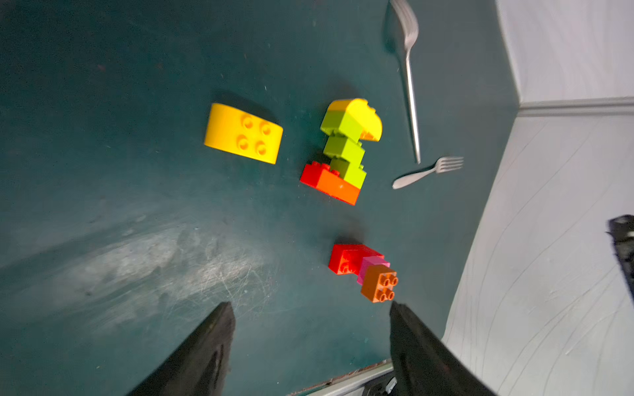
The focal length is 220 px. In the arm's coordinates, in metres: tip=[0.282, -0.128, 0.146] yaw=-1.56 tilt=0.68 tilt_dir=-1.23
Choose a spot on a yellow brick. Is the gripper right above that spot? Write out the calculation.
Yellow brick: pixel (241, 134)
Spot straight below the gripper: (221, 217)
Gap right in the picture ≈ 0.017 m
Gap up in the picture ≈ 0.069 m
Picture right, in the arm's axes = (cos(yaw), sin(yaw)) = (cos(-1.56), sin(-1.56)) = (0.011, -1.000)
Picture up, in the arm's axes = (-sin(yaw), cos(yaw)) = (1.000, 0.011)
Move = gap right × picture right + gap up × picture up = 0.017 × (0.011, -1.000) + 0.069 × (1.000, 0.011) = (0.069, -0.016) m
Target = tip + move = (0.282, -0.128) + (0.069, -0.016) = (0.351, -0.144) m
Length of the move = √(0.069² + (-0.016)²) = 0.071 m
Lined up (within 0.02 m)? 0.071 ≥ 0.02, so no
